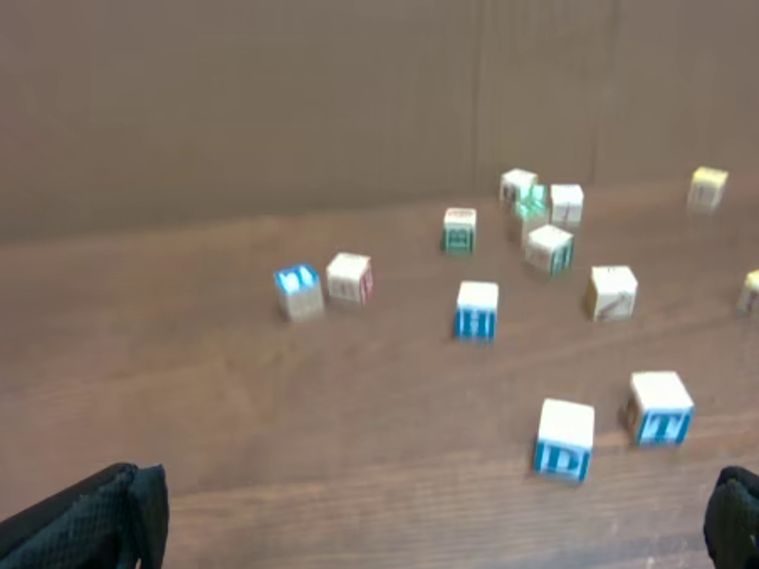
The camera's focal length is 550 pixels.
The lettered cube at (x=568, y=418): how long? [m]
I'd put the lettered cube at (x=568, y=418) at 0.043 metres.
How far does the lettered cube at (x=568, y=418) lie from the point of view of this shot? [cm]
Around 31.2 centimetres.
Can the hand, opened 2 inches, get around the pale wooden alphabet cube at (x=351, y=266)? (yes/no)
Yes.
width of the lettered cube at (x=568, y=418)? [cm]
Just about 3.0 centimetres.
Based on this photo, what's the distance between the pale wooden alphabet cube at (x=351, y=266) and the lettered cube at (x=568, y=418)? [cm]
It's about 23.2 centimetres.
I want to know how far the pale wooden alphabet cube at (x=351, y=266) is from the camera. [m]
Its depth is about 0.468 metres.
